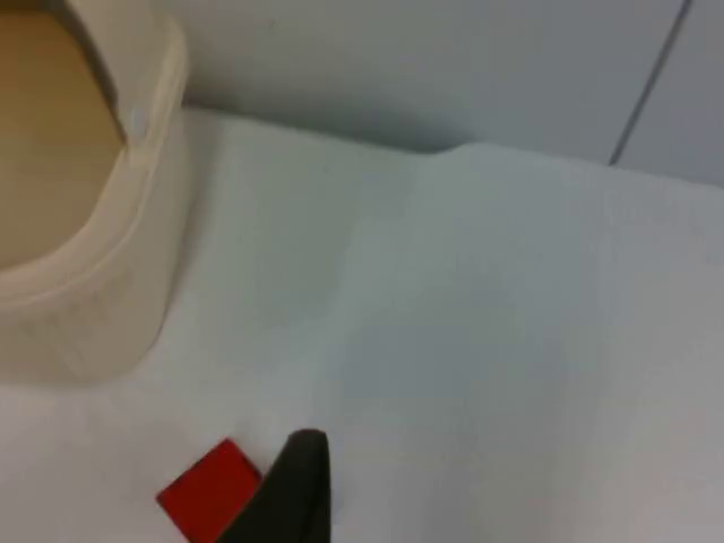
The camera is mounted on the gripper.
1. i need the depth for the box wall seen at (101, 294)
about 36.6 cm
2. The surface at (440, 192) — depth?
about 55.8 cm
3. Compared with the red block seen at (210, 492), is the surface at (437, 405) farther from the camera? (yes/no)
yes
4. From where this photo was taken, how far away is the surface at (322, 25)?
about 53.3 cm
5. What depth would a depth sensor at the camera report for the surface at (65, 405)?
about 44.4 cm
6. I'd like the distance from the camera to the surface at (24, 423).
about 43.7 cm
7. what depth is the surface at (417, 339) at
about 47.8 cm
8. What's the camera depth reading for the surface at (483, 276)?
about 51.1 cm
